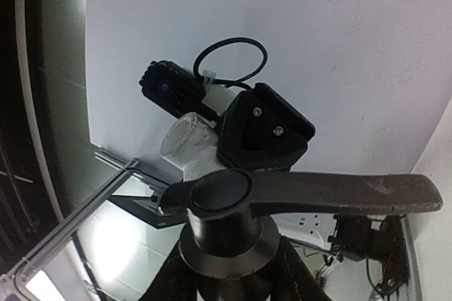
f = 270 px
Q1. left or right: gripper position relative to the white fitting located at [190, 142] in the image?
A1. right

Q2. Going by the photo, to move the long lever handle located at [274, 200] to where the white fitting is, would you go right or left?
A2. left

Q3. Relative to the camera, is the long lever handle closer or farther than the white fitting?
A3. closer

